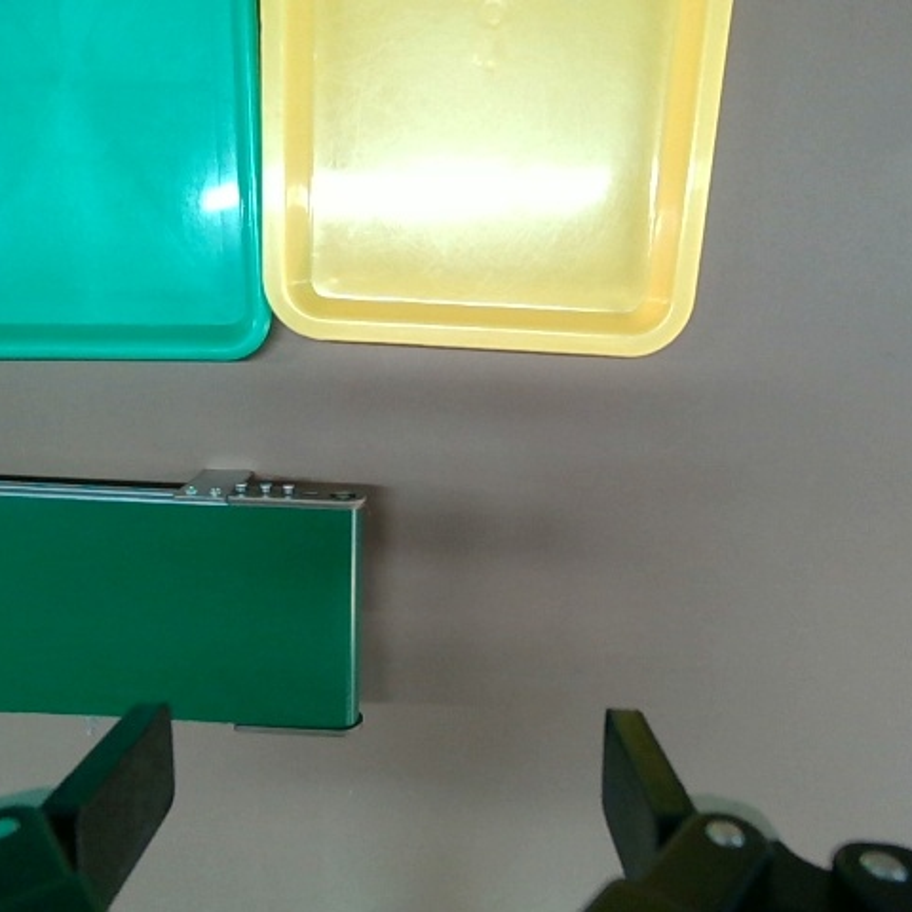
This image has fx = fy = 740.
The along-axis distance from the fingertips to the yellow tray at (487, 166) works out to 31.9 centimetres.
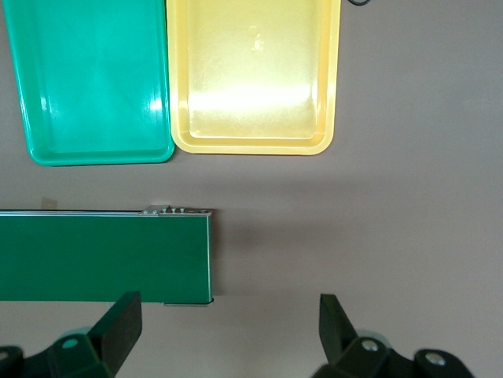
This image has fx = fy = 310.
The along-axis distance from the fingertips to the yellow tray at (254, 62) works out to 36.5 centimetres.
